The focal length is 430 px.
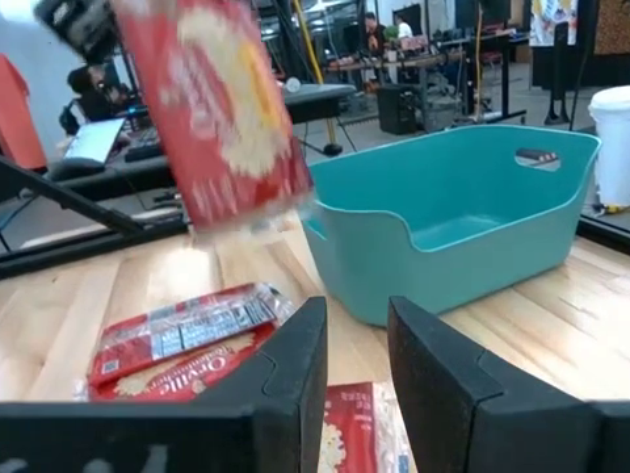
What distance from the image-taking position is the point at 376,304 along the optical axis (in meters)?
0.361

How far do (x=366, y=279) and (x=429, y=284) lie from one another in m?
0.054

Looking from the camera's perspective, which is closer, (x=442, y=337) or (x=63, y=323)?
(x=442, y=337)

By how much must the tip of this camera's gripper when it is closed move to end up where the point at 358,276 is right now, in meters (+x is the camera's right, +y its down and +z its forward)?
(0.025, 0.014, 0.245)

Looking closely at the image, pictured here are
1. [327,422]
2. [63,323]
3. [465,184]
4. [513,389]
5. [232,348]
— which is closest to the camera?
[513,389]

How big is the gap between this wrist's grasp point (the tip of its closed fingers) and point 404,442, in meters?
0.194

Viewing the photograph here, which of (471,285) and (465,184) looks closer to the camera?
(471,285)

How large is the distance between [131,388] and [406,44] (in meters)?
4.717

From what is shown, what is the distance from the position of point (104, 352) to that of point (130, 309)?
121 mm

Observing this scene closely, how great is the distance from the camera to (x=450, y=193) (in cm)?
54.5

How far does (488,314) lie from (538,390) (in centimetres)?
33.6

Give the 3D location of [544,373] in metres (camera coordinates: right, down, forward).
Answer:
(0.164, 0.098, 0.298)

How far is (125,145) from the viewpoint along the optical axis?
1083 mm

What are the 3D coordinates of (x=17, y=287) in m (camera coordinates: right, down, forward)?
(-0.423, 0.072, 0.605)

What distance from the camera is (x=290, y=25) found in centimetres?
128.4

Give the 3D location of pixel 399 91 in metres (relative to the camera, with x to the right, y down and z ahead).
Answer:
(0.894, -1.526, 4.448)

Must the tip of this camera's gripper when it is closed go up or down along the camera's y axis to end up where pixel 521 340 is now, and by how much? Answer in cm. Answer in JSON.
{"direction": "down", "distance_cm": 6.4}

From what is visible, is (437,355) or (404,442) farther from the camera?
(404,442)

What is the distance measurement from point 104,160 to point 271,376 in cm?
101.5

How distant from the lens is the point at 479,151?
1.707ft

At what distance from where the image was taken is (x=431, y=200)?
0.540 meters

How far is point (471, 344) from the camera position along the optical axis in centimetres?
7.6

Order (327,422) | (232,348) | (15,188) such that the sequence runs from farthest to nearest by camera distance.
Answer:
(15,188) → (232,348) → (327,422)

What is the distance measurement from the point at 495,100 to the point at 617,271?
4774mm

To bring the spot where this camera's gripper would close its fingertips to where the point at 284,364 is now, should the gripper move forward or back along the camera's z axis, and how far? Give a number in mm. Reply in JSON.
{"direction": "back", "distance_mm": 40}

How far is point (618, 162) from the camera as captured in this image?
7.399ft

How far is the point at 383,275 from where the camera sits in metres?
0.344
